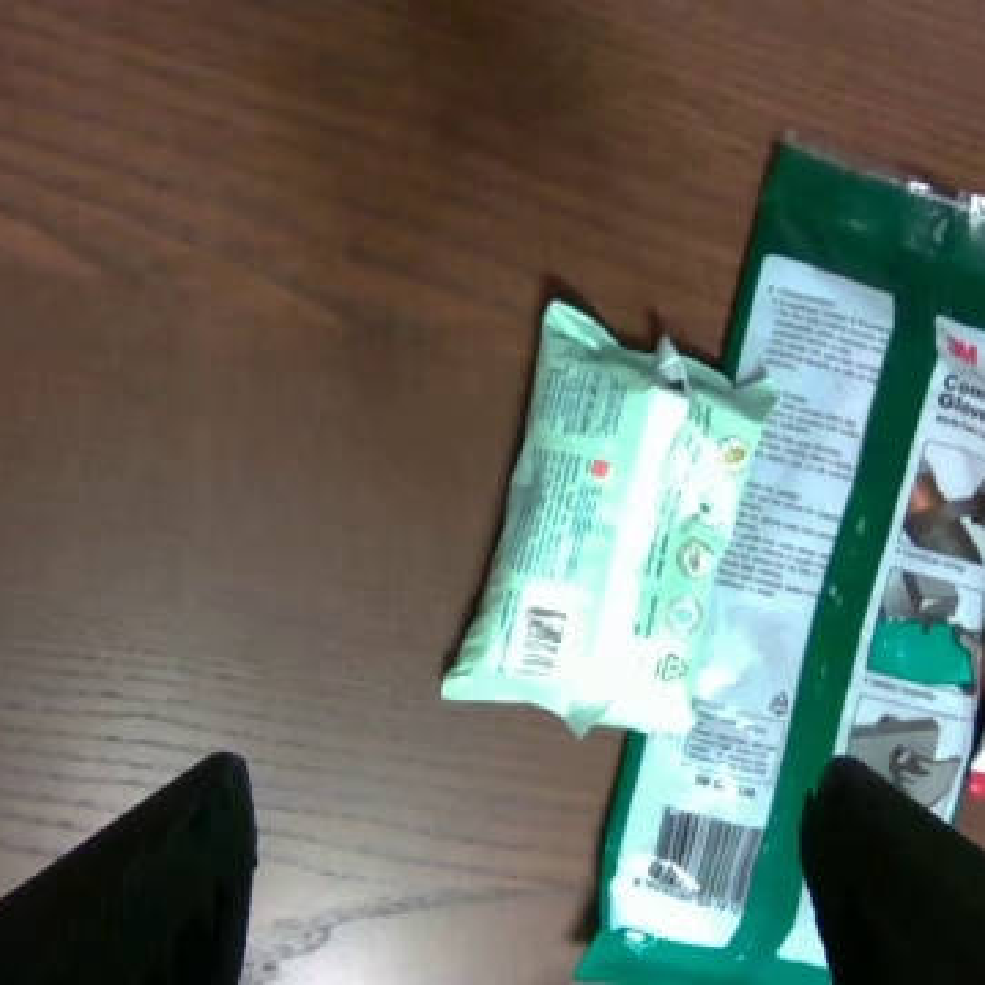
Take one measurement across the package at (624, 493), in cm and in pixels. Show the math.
Actual size ≈ 12.7 cm
Edges: (563, 716), (667, 339)
Size in pixels = √((667 − 563)² + (716 − 339)²) = 391 px
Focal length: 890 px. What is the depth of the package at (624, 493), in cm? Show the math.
Distance = focal length × actual size / size in pixels = 890 × 12.7 / 391 = 28.9 cm
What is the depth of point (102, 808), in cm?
27.5
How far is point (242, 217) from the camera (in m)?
0.279
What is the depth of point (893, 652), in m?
0.321
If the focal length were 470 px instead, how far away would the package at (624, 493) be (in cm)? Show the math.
Distance = focal length × actual size / size in pixels = 470 × 12.7 / 391 = 15.3 cm
